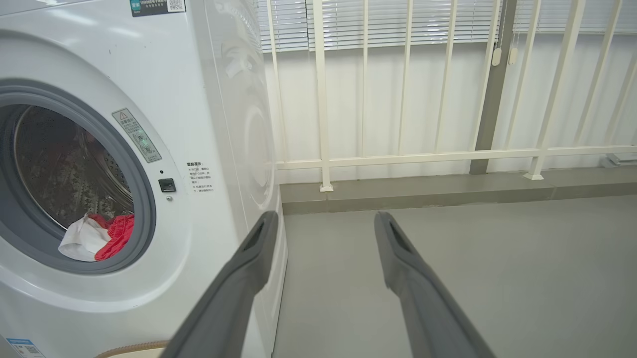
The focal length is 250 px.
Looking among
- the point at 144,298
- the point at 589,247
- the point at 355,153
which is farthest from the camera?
the point at 355,153

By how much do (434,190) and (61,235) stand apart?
127.0cm

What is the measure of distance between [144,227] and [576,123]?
1.754 meters

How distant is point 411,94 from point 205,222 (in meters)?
1.092

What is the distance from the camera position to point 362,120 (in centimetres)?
117.1

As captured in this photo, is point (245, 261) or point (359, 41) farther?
point (359, 41)

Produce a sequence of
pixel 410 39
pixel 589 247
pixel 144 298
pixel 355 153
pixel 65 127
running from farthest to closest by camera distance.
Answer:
pixel 355 153 > pixel 410 39 > pixel 589 247 > pixel 65 127 > pixel 144 298

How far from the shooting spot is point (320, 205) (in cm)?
115.4

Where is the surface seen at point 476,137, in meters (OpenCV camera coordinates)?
(0.772, -0.197, 1.186)

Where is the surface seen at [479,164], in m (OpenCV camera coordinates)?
(0.861, -0.071, 1.294)

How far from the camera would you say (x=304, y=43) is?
1.025 metres

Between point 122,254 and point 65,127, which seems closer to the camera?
point 122,254

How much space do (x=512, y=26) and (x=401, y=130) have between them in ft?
2.060

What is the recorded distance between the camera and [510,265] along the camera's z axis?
76.3 centimetres

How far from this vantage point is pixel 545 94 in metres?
1.111

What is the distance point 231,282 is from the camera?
6.5cm

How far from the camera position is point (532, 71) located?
1.076 m

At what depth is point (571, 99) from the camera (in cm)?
110.2

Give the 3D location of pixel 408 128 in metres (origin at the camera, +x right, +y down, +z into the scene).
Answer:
(0.448, -0.245, 1.208)

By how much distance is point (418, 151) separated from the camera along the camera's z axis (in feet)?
4.098

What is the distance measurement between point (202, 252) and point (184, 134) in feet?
0.623

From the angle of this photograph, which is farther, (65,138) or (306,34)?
(306,34)

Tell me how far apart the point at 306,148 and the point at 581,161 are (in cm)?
145.2
